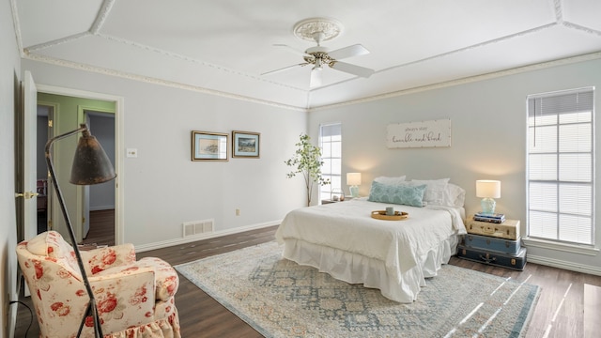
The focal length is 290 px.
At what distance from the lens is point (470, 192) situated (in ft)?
13.8

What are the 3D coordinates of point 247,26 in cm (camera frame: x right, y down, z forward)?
(-54, -144, 296)

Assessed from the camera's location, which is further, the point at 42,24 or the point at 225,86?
the point at 225,86

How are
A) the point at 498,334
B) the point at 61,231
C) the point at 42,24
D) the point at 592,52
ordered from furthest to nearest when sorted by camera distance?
the point at 61,231, the point at 592,52, the point at 42,24, the point at 498,334

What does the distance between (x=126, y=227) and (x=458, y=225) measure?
4.41 meters

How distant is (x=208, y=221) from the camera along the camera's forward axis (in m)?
4.84

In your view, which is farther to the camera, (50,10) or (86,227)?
(86,227)

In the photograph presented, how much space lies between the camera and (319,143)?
20.9ft

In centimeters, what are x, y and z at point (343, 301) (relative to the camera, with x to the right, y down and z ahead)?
(39, 122, 268)

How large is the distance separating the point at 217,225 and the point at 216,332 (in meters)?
2.84

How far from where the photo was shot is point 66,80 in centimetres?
353

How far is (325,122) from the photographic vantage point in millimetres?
6207

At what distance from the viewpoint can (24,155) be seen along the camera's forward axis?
2.53 meters

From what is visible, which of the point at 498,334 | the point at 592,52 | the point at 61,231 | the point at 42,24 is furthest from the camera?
the point at 61,231

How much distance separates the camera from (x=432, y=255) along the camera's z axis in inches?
126

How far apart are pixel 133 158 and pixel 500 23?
4.59 meters

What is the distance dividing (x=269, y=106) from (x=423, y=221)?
3.67 metres

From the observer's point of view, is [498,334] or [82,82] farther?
[82,82]

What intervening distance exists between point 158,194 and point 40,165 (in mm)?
4677

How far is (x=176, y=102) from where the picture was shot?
445 centimetres

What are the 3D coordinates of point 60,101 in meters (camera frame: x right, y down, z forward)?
(-3.67, -1.03, 4.47)

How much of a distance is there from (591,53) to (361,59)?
254cm

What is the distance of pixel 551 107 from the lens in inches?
143
